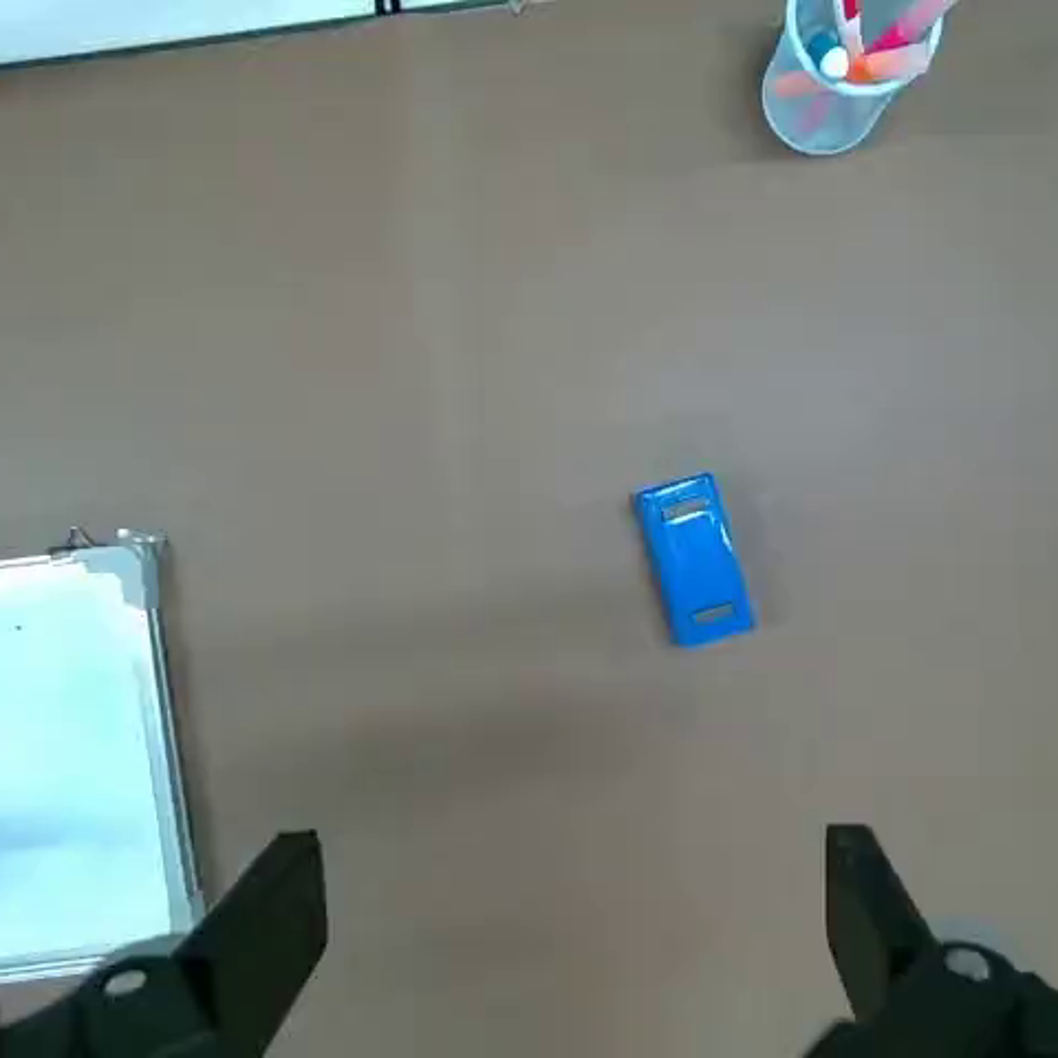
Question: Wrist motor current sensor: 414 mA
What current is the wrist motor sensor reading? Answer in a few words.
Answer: 414 mA

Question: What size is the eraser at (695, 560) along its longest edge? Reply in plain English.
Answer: End to end, the eraser at (695, 560) spans about 11.0 centimeters.

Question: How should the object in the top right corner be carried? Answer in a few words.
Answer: Upright, with a gentle grip

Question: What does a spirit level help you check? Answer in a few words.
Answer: Whether a surface is level

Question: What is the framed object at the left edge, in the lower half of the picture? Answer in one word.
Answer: Whiteboard

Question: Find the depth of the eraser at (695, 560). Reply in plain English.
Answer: From where the picture was taken, the eraser at (695, 560) is about 56.0 centimeters away.

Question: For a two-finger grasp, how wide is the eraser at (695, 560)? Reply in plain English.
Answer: The real width of the eraser at (695, 560) is roughly 5.6 centimeters.

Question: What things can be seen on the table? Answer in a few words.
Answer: Two white panels, a blue plastic object, a cup of pens

